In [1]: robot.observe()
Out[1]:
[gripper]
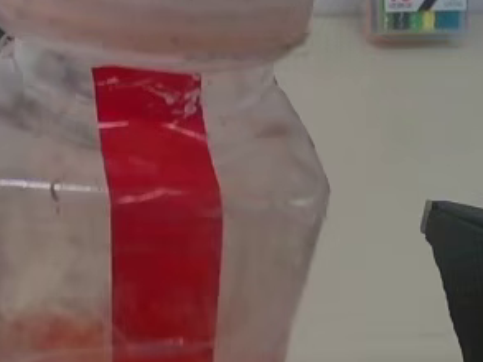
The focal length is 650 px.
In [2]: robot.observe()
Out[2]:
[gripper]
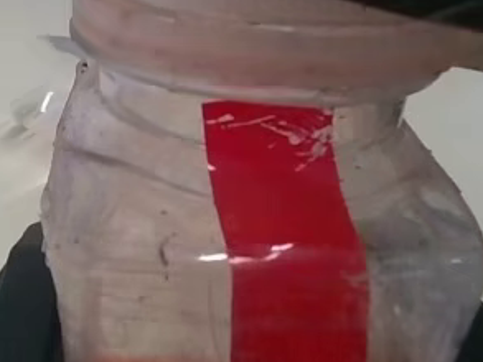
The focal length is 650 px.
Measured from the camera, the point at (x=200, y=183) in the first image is 65 mm away.
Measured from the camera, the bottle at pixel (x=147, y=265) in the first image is 66 mm away.
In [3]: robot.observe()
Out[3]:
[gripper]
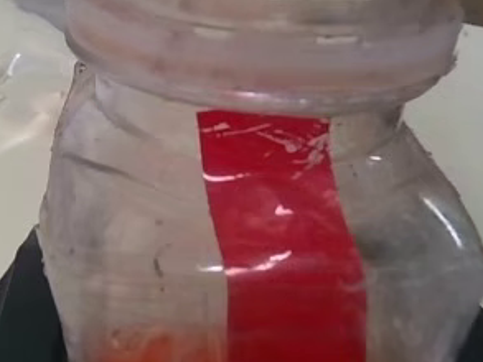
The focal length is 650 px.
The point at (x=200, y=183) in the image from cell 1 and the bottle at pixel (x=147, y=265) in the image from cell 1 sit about 10 mm from each other.
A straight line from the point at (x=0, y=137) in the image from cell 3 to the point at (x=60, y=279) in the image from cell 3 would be 316 mm long.
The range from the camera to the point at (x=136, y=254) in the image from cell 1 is 65 mm.
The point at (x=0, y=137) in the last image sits 353 mm from the camera.
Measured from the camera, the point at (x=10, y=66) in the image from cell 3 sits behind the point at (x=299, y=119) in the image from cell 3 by 337 mm.
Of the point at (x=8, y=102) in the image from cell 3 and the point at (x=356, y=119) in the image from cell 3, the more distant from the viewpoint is the point at (x=8, y=102) in the image from cell 3.
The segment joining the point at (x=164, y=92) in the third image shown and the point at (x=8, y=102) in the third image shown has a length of 354 mm.
